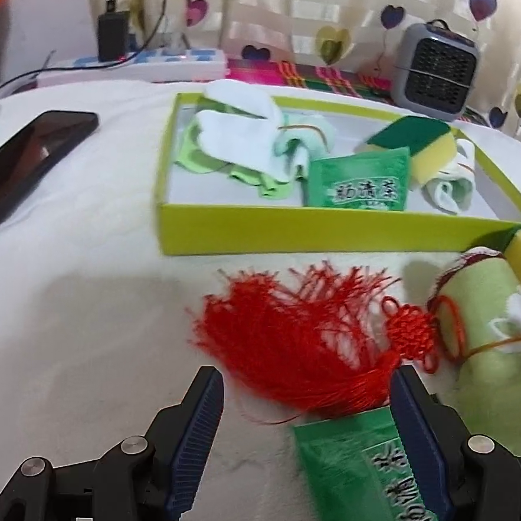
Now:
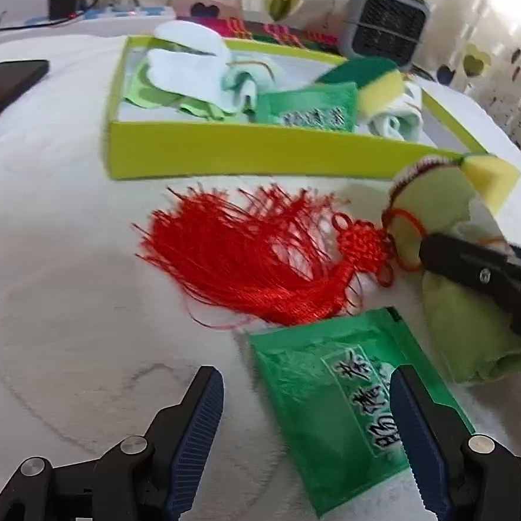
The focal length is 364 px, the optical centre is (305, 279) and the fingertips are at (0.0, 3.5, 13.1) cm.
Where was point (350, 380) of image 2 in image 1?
[386, 472]
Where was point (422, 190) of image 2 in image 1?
[467, 281]
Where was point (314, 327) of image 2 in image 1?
[357, 419]
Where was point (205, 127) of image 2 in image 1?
[256, 208]
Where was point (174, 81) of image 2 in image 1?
[224, 149]
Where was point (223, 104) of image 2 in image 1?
[275, 172]
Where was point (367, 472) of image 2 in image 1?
out of view
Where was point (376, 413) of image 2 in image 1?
[406, 504]
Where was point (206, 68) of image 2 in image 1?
[257, 134]
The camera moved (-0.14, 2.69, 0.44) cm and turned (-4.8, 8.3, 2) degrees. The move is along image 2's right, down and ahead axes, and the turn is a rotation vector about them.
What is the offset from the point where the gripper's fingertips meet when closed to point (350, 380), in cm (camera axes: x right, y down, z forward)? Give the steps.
Same point in image 1: (386, 472)
Lens distortion: too large to triangulate
Depth ≈ 13.3 cm
Right of the camera = (x - centre x) · depth / focal length = (350 - 305) · 13.3 / 364 = 1.6 cm
Down from the camera = (y - centre y) · depth / focal length = (380 - 279) · 13.3 / 364 = 3.7 cm
From the fingertips = (right, down, depth) - fingertips = (1.6, 3.7, 13.3) - (0.0, 3.5, 13.1) = (1.6, 0.2, 0.2) cm
Between the fingers? yes
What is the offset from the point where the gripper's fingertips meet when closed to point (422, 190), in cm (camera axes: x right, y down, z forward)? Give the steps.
Same point in image 1: (467, 281)
Lens distortion: too large to triangulate
Depth ≈ 17.0 cm
Right of the camera ≈ 5.8 cm
Down from the camera ≈ -4.4 cm
From the fingertips = (right, down, depth) - fingertips = (5.8, -4.4, 17.0) - (0.0, 3.5, 13.1) = (5.8, -7.9, 3.9) cm
Between the fingers? no
